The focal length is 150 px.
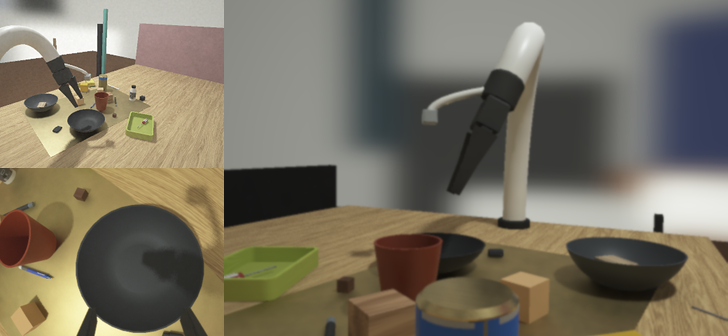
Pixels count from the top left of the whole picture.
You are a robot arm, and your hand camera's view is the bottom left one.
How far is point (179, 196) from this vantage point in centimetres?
24.4

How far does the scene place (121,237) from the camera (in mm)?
248

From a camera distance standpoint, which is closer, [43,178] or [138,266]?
[138,266]

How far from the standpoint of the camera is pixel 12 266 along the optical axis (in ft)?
0.635

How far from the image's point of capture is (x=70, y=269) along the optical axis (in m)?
0.271

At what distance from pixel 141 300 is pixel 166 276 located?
0.190 feet

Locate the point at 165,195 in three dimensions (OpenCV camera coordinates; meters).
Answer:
(0.094, -0.103, 0.249)

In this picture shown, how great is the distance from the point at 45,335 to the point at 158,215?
1.051ft

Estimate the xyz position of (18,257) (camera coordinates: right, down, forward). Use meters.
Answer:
(-0.169, 0.007, 0.239)

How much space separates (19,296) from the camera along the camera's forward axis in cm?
29.3

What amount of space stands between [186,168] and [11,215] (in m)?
0.325

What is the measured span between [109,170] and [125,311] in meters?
0.262

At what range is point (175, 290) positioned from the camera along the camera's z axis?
219 millimetres

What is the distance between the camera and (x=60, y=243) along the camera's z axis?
0.279 meters

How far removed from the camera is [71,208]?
0.922 feet
